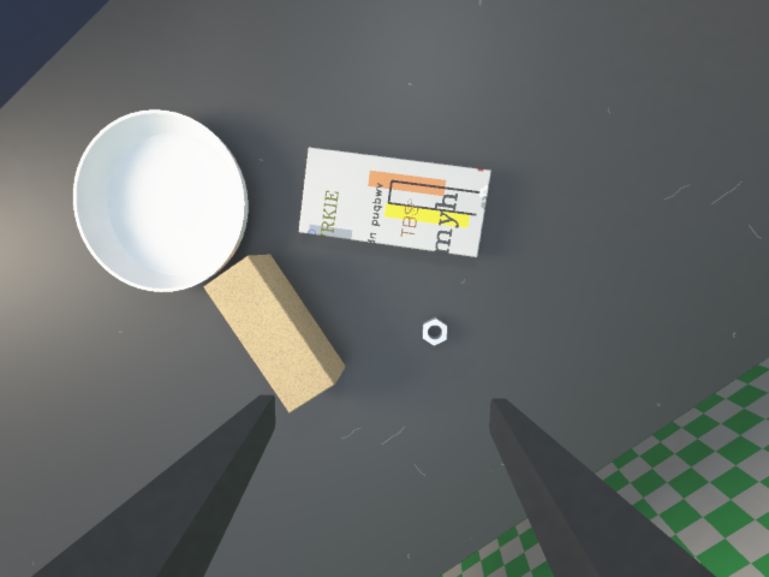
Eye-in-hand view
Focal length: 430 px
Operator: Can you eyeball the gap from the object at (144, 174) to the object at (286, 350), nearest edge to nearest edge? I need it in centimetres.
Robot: 0.8
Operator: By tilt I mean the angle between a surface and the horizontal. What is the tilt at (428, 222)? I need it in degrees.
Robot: 0
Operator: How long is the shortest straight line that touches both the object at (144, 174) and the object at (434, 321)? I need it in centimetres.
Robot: 16.3
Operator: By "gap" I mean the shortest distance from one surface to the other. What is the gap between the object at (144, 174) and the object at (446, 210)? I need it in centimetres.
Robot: 4.3
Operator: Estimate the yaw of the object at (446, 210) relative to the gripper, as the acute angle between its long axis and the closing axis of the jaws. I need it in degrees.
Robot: 7
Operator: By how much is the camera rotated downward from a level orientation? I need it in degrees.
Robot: 83
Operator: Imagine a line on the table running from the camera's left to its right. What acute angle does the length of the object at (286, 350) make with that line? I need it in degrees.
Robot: 56
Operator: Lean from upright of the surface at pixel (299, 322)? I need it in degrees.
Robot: 1
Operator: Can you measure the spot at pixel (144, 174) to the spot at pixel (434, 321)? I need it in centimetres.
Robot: 27.4
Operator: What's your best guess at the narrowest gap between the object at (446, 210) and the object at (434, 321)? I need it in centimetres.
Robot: 5.4
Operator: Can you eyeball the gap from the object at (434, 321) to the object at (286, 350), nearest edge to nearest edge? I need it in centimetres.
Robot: 7.2
